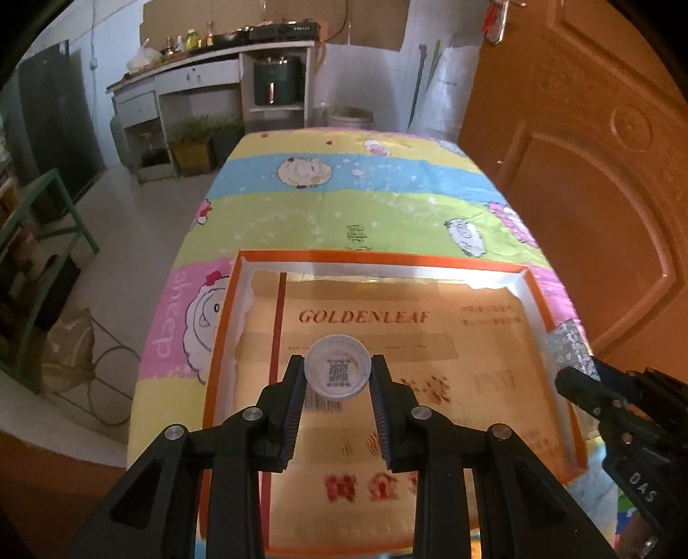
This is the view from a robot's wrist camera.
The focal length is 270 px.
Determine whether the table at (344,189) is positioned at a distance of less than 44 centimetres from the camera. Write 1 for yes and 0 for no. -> 1
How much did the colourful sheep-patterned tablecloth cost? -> I can't tell its price from the photo.
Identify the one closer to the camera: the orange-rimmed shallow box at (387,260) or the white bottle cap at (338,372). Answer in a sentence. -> Between the orange-rimmed shallow box at (387,260) and the white bottle cap at (338,372), the one that comes first in depth is the white bottle cap.
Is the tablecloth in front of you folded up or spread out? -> Spread out
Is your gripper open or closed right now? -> Nearly closed, around a white round object
